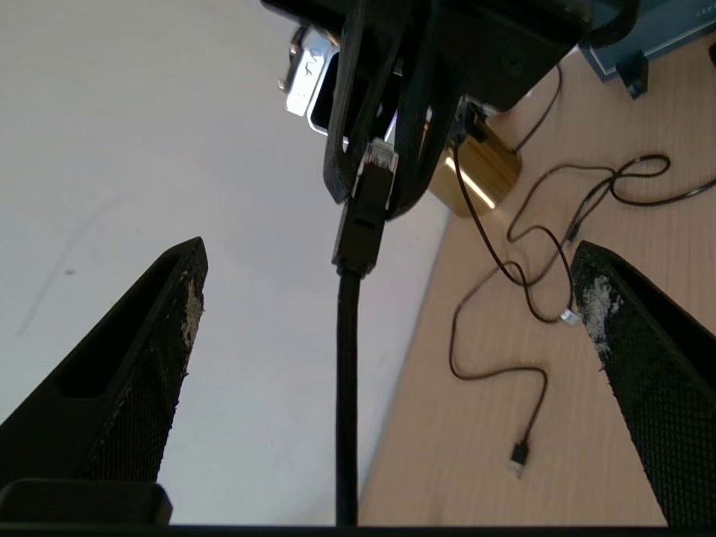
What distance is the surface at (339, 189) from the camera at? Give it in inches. About 6 in.
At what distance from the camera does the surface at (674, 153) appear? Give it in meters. About 0.49 m.
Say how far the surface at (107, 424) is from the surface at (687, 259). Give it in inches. About 18 in.
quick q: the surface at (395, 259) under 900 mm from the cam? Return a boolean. True
